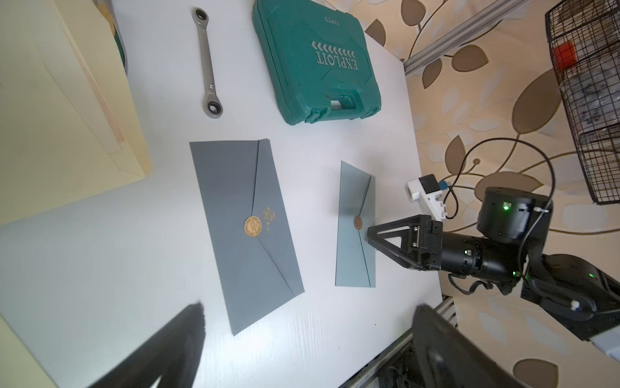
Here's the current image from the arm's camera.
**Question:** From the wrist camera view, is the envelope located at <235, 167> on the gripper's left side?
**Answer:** yes

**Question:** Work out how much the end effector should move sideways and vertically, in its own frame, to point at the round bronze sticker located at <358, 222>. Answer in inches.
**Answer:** Move the gripper 3.9 inches to the right and 6.1 inches down.

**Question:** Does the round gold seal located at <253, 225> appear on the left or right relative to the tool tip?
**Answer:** The round gold seal located at <253, 225>? left.

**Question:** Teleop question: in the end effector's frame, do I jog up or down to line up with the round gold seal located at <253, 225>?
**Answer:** In the gripper frame, the vertical direction toward the round gold seal located at <253, 225> is down.

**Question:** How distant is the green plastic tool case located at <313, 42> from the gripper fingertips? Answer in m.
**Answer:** Close to 0.378 metres.

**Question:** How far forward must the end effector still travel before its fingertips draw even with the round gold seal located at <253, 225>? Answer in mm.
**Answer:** 179 millimetres.

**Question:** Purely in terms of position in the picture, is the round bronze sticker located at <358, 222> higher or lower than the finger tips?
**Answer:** In the picture, the round bronze sticker located at <358, 222> appears higher than the finger tips.

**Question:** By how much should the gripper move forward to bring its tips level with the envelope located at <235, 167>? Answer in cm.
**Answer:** Still 21.0 centimetres.

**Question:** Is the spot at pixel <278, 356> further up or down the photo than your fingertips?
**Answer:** In the photo, the spot at pixel <278, 356> appears further down.

